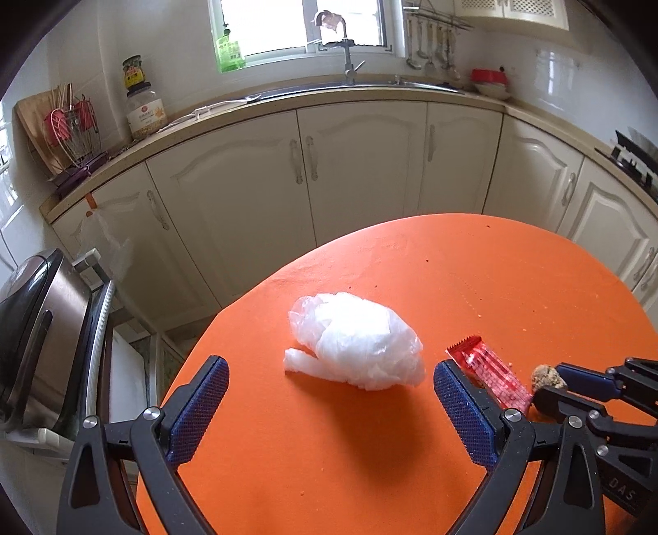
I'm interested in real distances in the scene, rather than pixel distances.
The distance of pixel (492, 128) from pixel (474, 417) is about 1.105 metres.
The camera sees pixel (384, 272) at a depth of 0.209 metres.
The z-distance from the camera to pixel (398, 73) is 0.982 metres.
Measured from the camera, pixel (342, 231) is 0.856 metres away.
